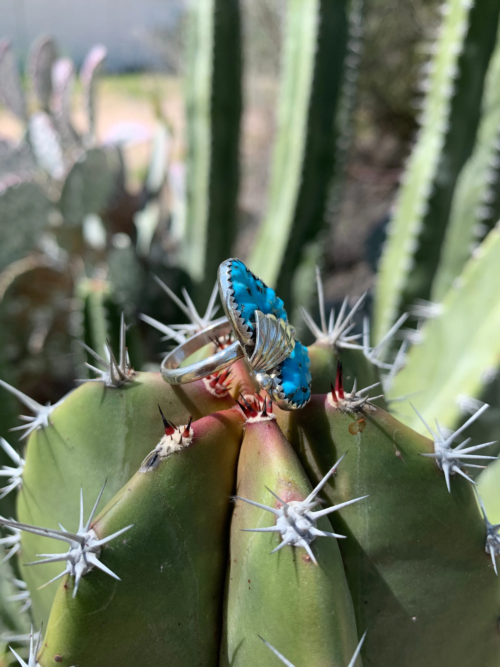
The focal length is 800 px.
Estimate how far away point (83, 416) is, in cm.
18.3
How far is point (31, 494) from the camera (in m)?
0.191
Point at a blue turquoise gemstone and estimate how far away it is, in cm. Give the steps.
Pixel: (253, 295)
Opposite edges: (231, 265), (285, 320)
Size in pixels = √((285 - 231)² + (320 - 265)²) = 77 px
Physical size ≈ 1.7 cm
Distance = focal length · physical size / size in pixels = 800 · 1.7 / 77 = 17.7 cm
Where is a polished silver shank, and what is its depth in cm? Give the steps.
Pixel: (203, 363)
Opposite edges: (162, 377), (232, 331)
Size in pixels = √((232 - 162)² + (377 - 331)²) = 84 px
Physical size ≈ 1.9 cm
Distance = focal length · physical size / size in pixels = 800 · 1.9 / 84 = 18.1 cm
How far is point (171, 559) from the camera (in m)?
0.161
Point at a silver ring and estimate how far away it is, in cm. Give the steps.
Pixel: (248, 341)
Opposite edges: (218, 281), (310, 392)
Size in pixels = √((310 - 218)² + (392 - 281)²) = 144 px
Physical size ≈ 3.0 cm
Distance = focal length · physical size / size in pixels = 800 · 3.0 / 144 = 16.7 cm
